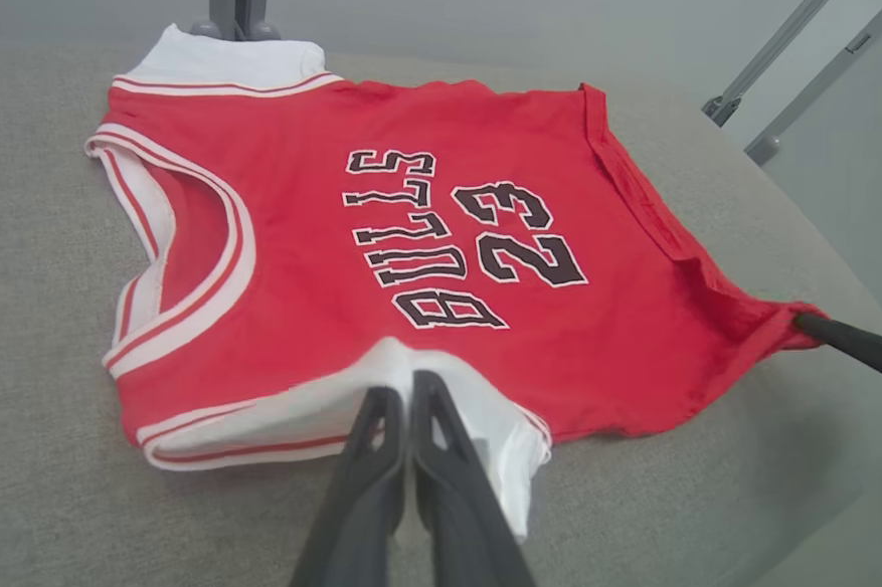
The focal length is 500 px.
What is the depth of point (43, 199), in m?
0.25
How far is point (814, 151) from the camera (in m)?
0.93
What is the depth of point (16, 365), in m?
0.20
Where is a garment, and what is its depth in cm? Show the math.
Pixel: (392, 230)
Endpoints: (145, 248), (796, 347)
Size in the image = √((796 - 145)² + (347 - 248)²) = 658 px
Actual size ≈ 40.8 cm
Depth = focal length × actual size / size in the image = 500 × 40.8 / 658 = 31.0 cm
